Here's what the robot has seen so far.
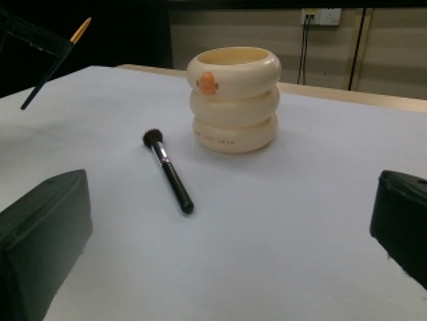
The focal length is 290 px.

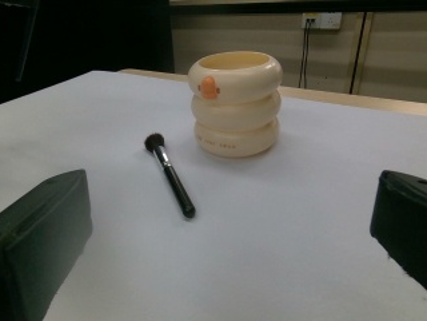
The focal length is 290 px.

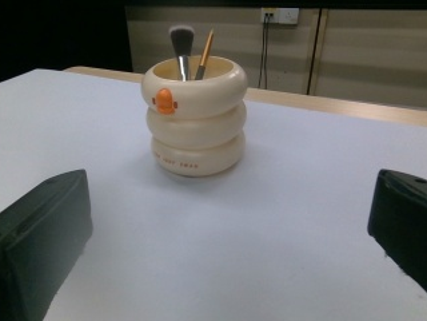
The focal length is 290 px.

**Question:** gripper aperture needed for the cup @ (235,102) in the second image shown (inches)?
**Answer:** 3.8 in

